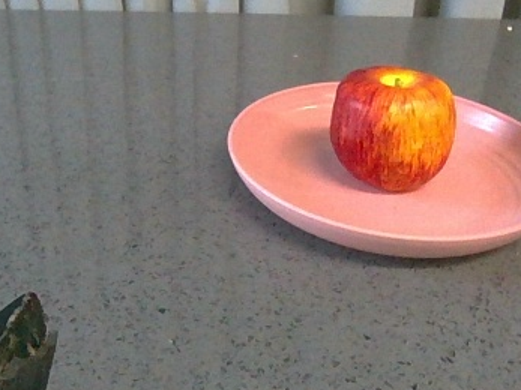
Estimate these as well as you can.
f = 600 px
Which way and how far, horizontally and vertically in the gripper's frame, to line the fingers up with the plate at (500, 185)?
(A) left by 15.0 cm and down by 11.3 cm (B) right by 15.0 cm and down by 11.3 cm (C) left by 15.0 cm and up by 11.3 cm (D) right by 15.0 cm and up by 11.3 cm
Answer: B
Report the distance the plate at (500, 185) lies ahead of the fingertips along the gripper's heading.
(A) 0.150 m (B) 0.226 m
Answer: B
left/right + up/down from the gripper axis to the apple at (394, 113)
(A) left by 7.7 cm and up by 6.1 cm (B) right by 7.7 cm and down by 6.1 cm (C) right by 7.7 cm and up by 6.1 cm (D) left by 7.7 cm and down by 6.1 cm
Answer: B
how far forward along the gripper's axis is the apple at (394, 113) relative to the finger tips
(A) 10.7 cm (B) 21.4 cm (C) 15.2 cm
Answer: B
